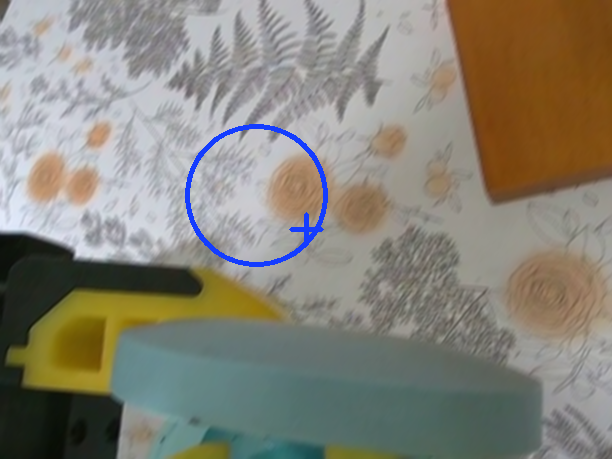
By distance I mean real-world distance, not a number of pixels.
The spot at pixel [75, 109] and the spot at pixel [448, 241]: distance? 305 mm
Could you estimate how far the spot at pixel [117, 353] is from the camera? 82 mm
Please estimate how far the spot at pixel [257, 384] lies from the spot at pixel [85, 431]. 110 mm
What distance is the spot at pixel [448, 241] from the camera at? 316 mm
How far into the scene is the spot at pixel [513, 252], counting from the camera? 301 mm
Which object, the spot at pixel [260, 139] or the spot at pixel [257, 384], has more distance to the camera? the spot at pixel [260, 139]
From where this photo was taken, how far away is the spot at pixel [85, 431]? 160 mm
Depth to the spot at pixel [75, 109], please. 466 mm
